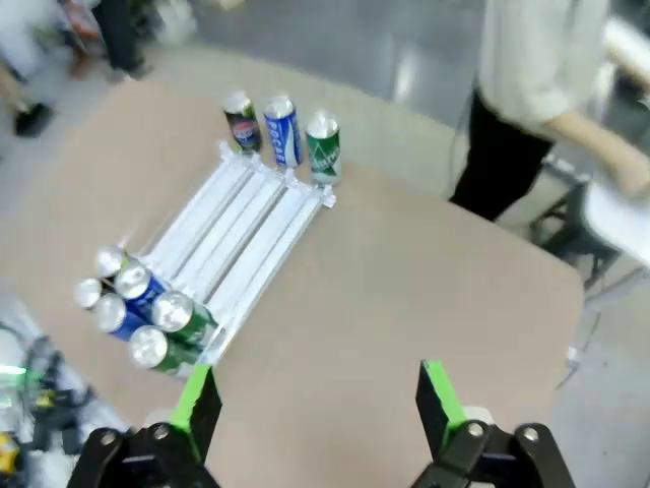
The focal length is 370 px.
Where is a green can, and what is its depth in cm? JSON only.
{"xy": [323, 144], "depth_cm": 53.6}
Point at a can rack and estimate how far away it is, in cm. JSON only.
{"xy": [229, 241], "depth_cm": 59.9}
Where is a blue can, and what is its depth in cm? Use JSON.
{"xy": [280, 116], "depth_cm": 53.9}
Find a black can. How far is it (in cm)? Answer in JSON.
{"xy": [240, 111], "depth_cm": 57.7}
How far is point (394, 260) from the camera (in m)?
0.572
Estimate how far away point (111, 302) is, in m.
0.420
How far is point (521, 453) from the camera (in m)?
0.082
